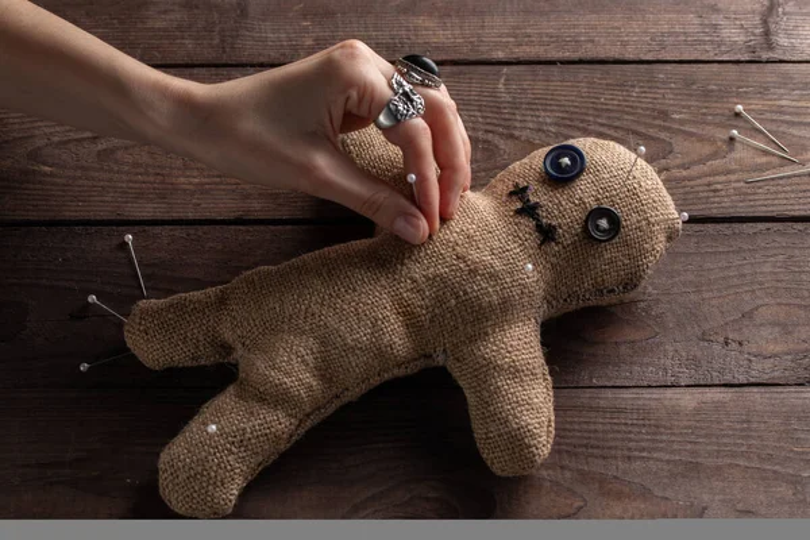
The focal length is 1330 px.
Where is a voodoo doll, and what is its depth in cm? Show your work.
Position in the image: (408, 313)
Opposite edges: (161, 455), (671, 200)
Apparent size = sqrt((671 - 161)^2 + (455 - 200)^2) = 570 px
True size ≈ 26.1 cm
Distance = focal length * true size / apparent size = 1330 * 26.1 / 570 = 60.9 cm
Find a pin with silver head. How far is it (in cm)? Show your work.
Position in the image: (759, 146)
Opposite edges: (729, 132), (798, 162)
Apparent size = sqrt((798 - 729)^2 + (162 - 132)^2) = 75 px
True size ≈ 3.8 cm
Distance = focal length * true size / apparent size = 1330 * 3.8 / 75 = 67.4 cm
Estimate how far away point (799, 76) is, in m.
0.694
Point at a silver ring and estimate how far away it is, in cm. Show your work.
Position in the image: (400, 104)
Opposite edges: (384, 128), (412, 87)
Apparent size = sqrt((412 - 384)^2 + (128 - 87)^2) = 50 px
True size ≈ 2.2 cm
Distance = focal length * true size / apparent size = 1330 * 2.2 / 50 = 58.5 cm
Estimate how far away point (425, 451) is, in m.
0.635
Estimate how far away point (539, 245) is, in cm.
60.6
